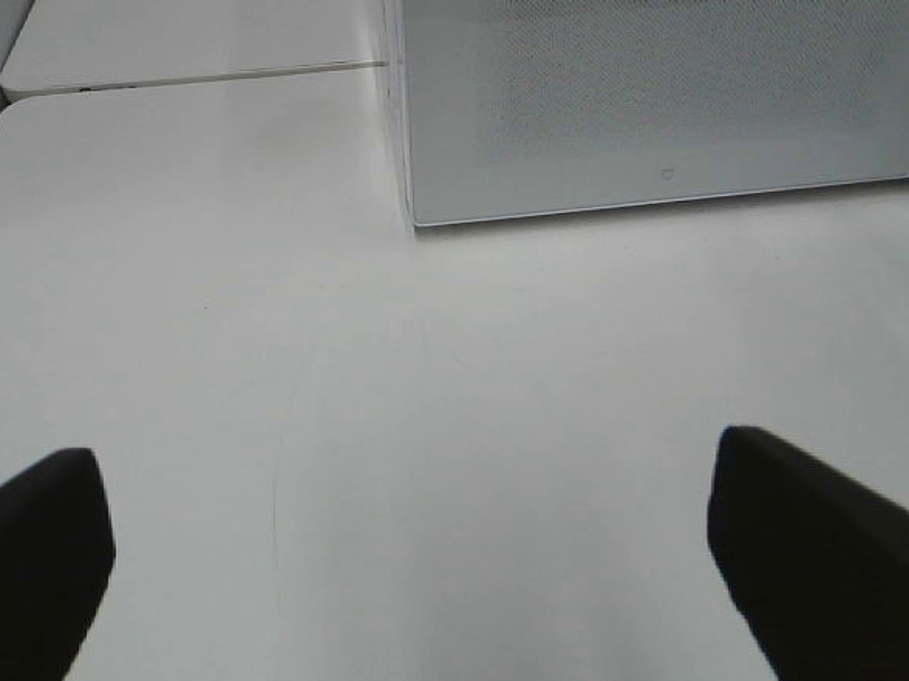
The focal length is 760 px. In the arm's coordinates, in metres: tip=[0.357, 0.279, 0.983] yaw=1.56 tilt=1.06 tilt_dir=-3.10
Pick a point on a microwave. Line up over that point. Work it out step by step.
Microwave: pixel (535, 107)
Where the gripper would land: below the picture
Gap right in the picture ≈ 0.065 m
Gap up in the picture ≈ 0.353 m
Picture right, in the arm's axes = (cos(yaw), sin(yaw)) = (cos(1.56), sin(1.56)) = (0.011, 1.000)
Picture up, in the arm's axes = (-sin(yaw), cos(yaw)) = (-1.000, 0.011)
Move = gap right * picture right + gap up * picture up = 0.065 * (0.011, 1.000) + 0.353 * (-1.000, 0.011) = (-0.352, 0.069) m
Target = tip + move = (0.357, 0.279) + (-0.352, 0.069) = (0.005, 0.348) m
Distance to move = sqrt((-0.352)^2 + 0.069^2) = 0.359 m
Already lined up (within 0.02 m)? 0.359 >= 0.02, so no
